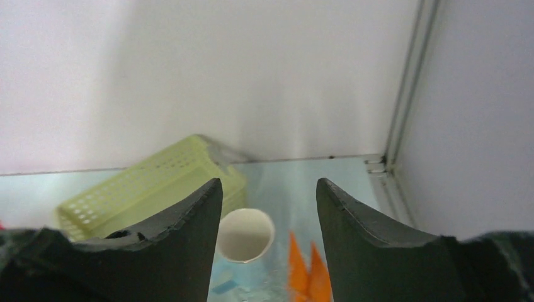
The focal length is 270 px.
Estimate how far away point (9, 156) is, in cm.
66.7
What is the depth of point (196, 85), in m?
0.532
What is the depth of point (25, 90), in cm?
54.8
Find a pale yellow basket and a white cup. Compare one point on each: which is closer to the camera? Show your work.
Pale yellow basket: at (154, 184), depth ≈ 58.3 cm
White cup: at (245, 236), depth ≈ 40.3 cm
Depths: 40.3 < 58.3
Closer: white cup
